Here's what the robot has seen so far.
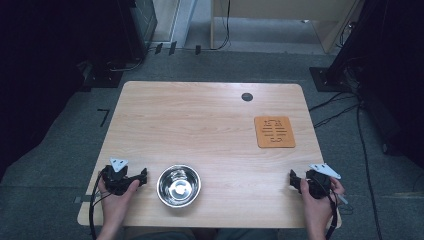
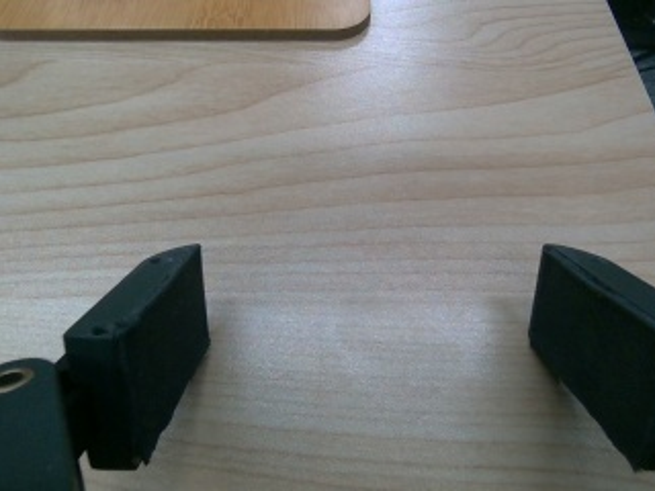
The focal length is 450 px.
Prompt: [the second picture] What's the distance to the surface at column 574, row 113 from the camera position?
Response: 135 mm

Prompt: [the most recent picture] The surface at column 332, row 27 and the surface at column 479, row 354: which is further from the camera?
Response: the surface at column 332, row 27

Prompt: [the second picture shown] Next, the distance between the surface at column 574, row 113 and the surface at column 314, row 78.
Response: 82 mm

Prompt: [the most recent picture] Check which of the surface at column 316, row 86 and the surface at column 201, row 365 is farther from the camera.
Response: the surface at column 316, row 86

